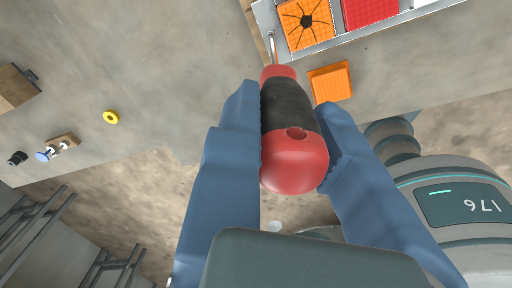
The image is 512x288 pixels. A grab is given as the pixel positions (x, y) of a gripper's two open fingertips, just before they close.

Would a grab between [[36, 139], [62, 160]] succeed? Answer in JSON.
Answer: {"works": true}

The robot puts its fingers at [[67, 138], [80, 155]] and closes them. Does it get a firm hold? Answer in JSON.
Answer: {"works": false, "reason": "misses"}

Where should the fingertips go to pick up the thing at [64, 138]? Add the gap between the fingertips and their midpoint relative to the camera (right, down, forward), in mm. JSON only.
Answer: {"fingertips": [[44, 140], [63, 157]], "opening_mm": 59, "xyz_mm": [-515, 13, 621]}

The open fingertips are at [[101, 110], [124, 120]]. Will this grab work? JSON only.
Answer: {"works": true}

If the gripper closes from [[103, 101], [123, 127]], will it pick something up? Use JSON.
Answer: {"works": true}

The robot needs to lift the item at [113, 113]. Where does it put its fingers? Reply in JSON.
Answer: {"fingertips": [[101, 106], [123, 123]]}

